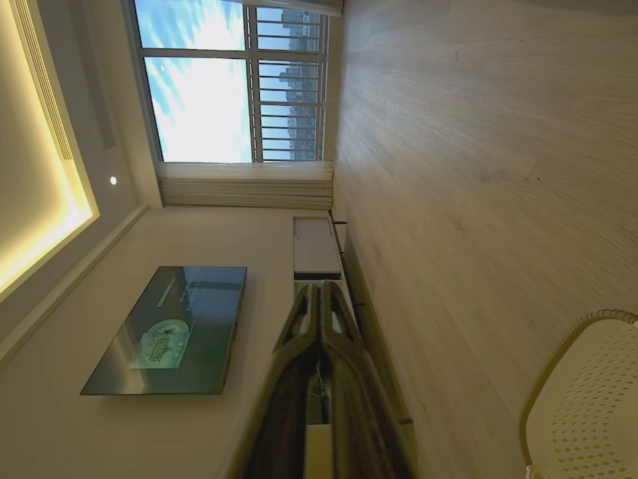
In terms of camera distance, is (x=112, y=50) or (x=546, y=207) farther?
(x=112, y=50)

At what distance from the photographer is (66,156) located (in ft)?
9.876

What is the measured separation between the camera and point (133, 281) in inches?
111.36

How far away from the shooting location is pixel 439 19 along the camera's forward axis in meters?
1.104

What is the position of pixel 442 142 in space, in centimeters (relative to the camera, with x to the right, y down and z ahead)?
(41.6, -32.8, 110.6)

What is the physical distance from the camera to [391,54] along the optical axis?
166.5 centimetres

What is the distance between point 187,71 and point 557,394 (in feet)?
15.006

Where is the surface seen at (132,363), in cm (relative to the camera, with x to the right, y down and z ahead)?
(-110.8, 73.9, 192.9)

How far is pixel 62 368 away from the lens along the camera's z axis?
6.633 ft

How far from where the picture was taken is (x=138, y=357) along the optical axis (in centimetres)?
197.2

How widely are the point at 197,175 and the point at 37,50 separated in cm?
179.8

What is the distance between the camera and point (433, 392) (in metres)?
1.220

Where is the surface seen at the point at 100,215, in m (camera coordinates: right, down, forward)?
(-2.329, -0.250, 3.457)

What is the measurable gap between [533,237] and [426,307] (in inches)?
25.27

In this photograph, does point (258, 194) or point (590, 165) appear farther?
point (258, 194)

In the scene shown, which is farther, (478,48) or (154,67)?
(154,67)

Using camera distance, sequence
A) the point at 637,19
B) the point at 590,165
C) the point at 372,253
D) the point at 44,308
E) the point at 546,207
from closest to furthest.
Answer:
the point at 637,19 < the point at 590,165 < the point at 546,207 < the point at 372,253 < the point at 44,308

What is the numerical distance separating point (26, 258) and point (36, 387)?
50.34 inches

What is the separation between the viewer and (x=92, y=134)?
11.121 feet

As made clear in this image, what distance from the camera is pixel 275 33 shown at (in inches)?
144.66

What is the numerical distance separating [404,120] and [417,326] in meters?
0.915

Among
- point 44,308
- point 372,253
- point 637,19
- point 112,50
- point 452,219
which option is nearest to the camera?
point 637,19

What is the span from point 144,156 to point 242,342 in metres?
2.956
